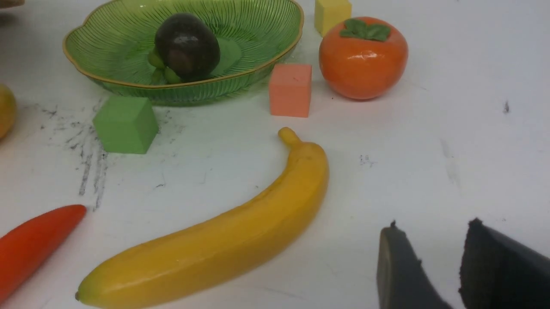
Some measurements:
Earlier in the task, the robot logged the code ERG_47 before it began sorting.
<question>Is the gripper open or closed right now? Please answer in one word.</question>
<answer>Open</answer>
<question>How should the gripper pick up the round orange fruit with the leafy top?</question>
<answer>Gently, around its sides.</answer>
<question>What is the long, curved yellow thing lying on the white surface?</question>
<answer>It is a banana.</answer>
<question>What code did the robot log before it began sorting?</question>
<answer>The robot logged the code ERG_47.</answer>
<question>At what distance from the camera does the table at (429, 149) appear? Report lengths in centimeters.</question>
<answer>~31.6 cm</answer>
